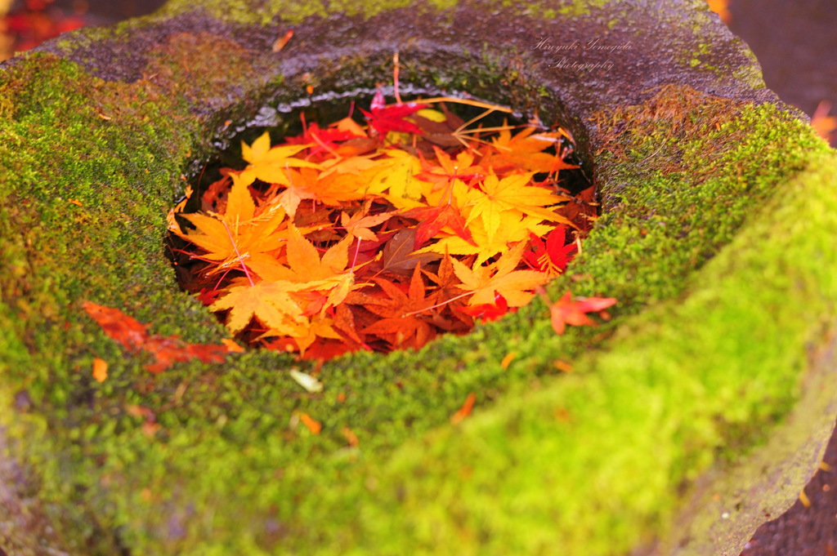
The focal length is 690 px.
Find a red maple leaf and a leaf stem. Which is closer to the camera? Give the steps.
Red maple leaf: pixel (151, 343), depth ≈ 36.0 cm
Leaf stem: pixel (238, 253), depth ≈ 44.3 cm
Depths: 36.0 < 44.3
Closer to the camera: red maple leaf
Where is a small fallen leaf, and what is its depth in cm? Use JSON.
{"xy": [574, 310], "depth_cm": 35.0}
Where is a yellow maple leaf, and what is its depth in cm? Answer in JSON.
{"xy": [496, 241], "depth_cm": 45.0}
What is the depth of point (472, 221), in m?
0.460
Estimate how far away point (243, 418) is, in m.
0.330
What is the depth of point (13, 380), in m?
0.321
